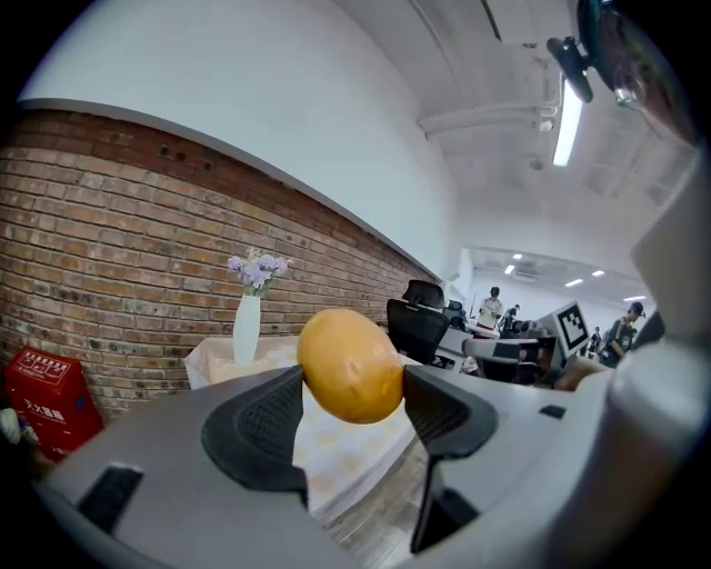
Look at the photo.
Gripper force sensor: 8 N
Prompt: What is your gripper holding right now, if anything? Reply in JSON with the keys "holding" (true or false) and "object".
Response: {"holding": true, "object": "round yellow-orange fruit"}

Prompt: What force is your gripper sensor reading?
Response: My gripper force sensor is reading 8 N.

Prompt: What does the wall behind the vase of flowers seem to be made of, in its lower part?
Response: The lower part of the wall seems to be made of brick.

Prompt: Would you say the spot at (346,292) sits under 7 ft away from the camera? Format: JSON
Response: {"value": true}

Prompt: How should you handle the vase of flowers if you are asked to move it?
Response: Grip the vase gently around its body and keep it upright so it doesn't tip and the flowers aren't crushed.

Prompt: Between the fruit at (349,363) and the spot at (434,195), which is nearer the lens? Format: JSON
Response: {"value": "fruit at (349,363)"}

